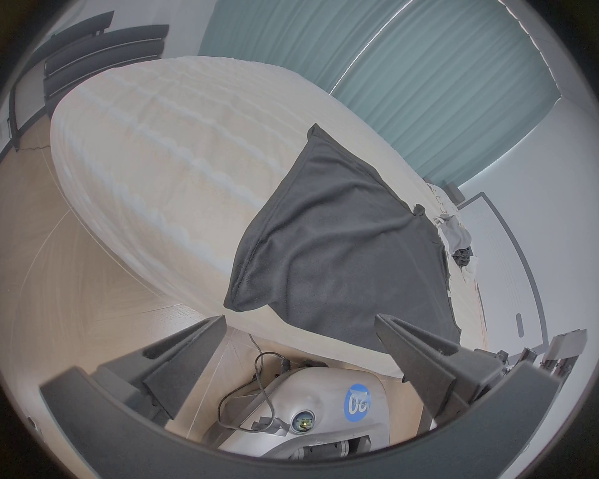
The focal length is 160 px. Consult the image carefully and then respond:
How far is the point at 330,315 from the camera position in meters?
0.159

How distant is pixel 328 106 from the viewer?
2.097ft

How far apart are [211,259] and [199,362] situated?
3.66 inches

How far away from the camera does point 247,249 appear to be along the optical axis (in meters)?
0.145

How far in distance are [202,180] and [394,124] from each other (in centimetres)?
174.9

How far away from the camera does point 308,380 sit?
260 mm

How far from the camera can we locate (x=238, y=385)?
0.382m

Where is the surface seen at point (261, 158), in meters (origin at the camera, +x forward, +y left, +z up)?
(0.206, 0.051, 0.112)

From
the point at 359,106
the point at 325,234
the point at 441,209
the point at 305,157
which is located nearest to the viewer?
the point at 325,234

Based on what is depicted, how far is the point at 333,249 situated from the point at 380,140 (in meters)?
1.096

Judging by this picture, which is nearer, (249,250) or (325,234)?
(249,250)

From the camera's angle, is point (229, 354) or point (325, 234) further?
point (229, 354)

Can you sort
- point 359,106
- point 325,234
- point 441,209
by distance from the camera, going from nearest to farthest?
point 325,234, point 441,209, point 359,106

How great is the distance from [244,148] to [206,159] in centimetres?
5.9

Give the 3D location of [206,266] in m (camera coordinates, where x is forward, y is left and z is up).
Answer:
(0.140, 0.087, -0.025)

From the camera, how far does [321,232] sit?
0.186 metres

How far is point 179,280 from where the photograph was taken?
17.2cm

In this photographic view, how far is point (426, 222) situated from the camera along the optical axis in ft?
1.558

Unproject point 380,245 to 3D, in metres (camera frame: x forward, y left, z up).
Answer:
(0.237, -0.128, -0.009)

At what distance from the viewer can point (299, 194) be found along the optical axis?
0.198 metres

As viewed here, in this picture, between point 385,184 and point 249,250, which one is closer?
point 249,250

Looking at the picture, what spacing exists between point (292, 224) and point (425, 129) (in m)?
1.830

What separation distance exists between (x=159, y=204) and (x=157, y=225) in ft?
0.067
